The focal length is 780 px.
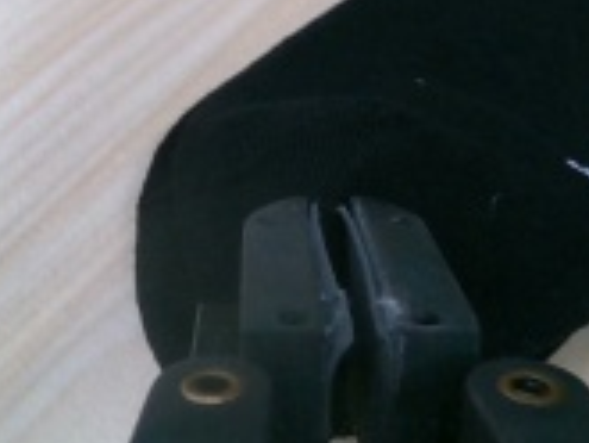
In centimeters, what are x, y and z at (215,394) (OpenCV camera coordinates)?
(-0.7, 1.6, 7.1)

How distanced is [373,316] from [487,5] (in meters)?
0.117

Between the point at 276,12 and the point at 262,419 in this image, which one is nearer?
the point at 262,419

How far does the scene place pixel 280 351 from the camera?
79 millimetres

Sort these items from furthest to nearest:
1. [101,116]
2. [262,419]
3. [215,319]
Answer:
[101,116] → [215,319] → [262,419]

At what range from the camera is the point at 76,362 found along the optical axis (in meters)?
0.133

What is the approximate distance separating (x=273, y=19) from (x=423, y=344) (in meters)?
0.117

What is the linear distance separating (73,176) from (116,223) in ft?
0.048

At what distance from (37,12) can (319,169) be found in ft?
0.283

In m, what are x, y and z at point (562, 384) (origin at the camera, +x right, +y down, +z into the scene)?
(0.025, 0.015, 0.074)

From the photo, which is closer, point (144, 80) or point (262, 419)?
point (262, 419)

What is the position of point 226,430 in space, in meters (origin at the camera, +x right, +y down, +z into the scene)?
(-0.006, 0.018, 0.067)

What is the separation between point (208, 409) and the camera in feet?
0.228

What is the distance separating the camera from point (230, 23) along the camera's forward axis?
0.177m

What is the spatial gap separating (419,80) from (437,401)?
0.098 metres

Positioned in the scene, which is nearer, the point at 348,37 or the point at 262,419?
the point at 262,419

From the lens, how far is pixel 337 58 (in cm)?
16.8

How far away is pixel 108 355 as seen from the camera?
0.134 meters

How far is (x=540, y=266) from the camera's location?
0.428ft

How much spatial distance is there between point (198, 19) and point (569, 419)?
0.438 ft

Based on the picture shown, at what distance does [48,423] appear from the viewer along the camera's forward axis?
0.419 ft

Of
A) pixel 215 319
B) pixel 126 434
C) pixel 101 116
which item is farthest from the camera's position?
pixel 101 116

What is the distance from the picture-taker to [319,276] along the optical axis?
0.297ft
